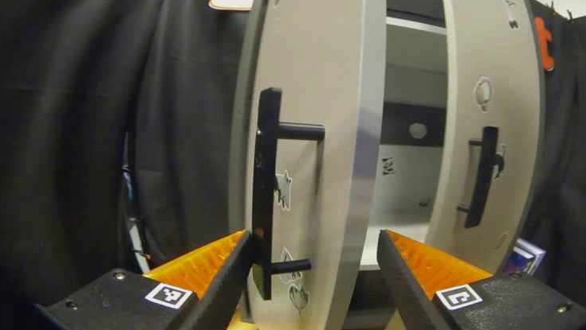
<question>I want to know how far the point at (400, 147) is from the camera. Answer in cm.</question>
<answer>~60.9cm</answer>
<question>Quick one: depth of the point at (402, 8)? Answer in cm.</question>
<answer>~49.9cm</answer>
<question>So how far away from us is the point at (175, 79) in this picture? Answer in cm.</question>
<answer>~62.2cm</answer>
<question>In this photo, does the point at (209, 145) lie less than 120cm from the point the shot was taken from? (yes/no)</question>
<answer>yes</answer>
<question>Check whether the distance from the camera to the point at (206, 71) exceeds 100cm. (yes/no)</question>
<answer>no</answer>
